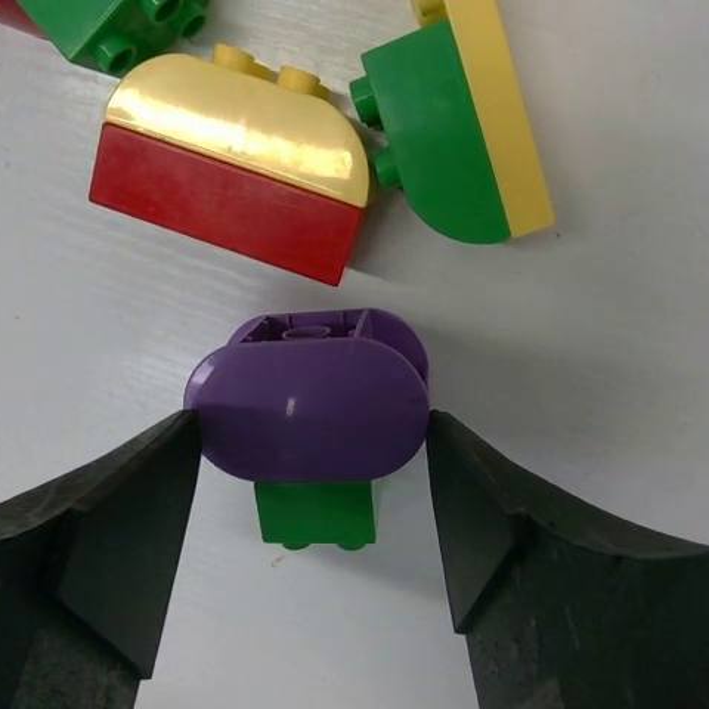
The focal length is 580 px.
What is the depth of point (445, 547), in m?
0.12
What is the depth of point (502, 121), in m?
0.12
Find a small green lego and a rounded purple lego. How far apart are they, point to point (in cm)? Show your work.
Small green lego: at (318, 514), depth: about 15.5 cm
Rounded purple lego: at (309, 412), depth: about 13.7 cm
Offset in the image plane: about 2.9 cm
Depth offset = 15.5 - 13.7 = 1.8 cm
Straight-line distance = sqrt(offset in the image plane^2 + depth offset^2) = sqrt(2.9^2 + 1.8^2) = 3.4 cm
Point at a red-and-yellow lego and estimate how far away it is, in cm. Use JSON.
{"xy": [235, 177], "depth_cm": 12.8}
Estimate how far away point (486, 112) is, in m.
0.12
